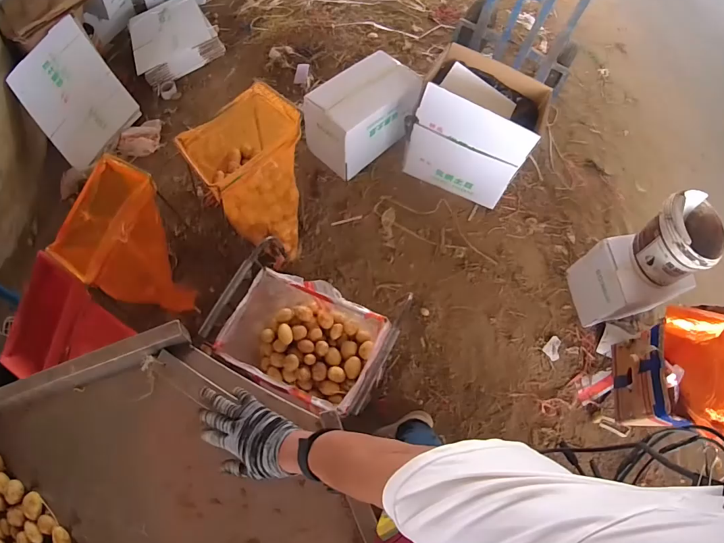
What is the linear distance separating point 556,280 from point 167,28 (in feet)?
7.290

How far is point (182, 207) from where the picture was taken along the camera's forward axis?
1.538 metres

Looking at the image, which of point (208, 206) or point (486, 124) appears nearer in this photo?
point (486, 124)

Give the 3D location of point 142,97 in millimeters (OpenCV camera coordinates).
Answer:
(-1124, -798, 1706)

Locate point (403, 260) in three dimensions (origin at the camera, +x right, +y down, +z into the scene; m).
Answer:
(0.147, -0.040, 1.467)

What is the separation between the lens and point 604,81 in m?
1.873

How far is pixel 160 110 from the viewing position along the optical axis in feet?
5.605

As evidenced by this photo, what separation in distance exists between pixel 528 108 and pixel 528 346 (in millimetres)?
841

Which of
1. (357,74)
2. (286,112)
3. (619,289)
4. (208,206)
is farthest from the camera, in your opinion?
(208,206)

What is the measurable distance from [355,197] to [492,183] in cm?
51.2

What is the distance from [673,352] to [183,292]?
4.998ft

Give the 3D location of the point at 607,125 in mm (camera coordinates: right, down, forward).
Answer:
(1268, -757, 1790)

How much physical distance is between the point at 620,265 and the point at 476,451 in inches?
46.45

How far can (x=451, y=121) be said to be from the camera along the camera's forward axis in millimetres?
1230

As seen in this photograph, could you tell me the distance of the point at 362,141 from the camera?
4.677 ft

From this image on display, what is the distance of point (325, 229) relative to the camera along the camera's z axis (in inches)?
59.58

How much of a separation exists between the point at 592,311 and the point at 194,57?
207.5 centimetres

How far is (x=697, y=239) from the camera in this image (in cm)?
98.1

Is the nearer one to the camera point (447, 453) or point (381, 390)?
point (447, 453)

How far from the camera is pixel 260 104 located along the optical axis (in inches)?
41.74

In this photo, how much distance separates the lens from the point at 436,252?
58.19 inches

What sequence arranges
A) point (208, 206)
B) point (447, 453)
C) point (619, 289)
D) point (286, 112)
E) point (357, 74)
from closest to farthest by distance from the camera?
point (447, 453) < point (286, 112) < point (619, 289) < point (357, 74) < point (208, 206)
